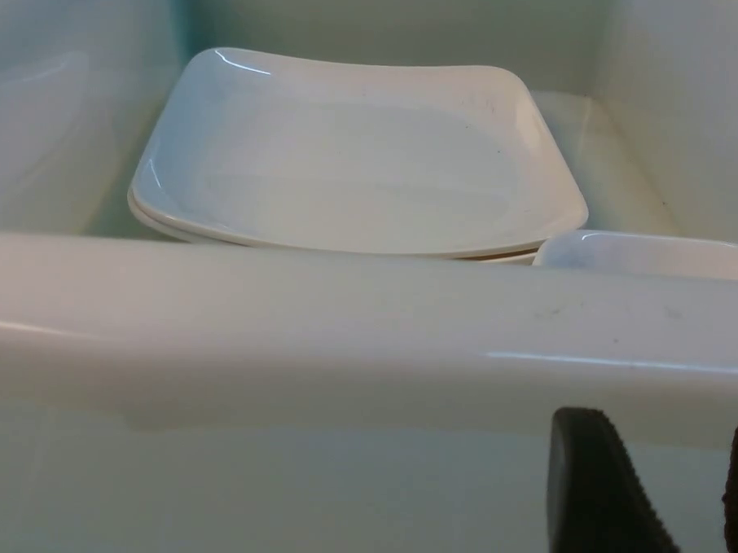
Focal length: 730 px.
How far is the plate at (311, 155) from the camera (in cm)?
39.2
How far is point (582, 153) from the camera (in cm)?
49.8
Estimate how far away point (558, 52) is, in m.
0.561
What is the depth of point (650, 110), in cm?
47.8
